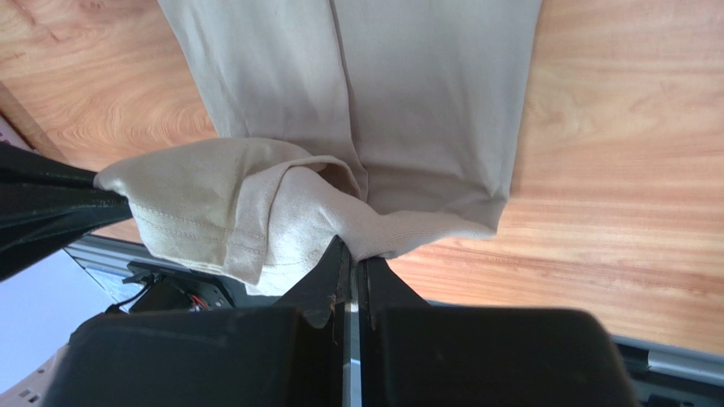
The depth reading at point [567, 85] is 6.6 in.
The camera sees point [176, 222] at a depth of 6.8 in.
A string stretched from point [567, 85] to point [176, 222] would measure 7.6 in.
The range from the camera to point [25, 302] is 24.4 in.
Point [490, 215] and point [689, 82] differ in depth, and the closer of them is point [689, 82].
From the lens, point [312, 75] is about 8.6 in away.
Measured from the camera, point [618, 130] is 6.7 in away.
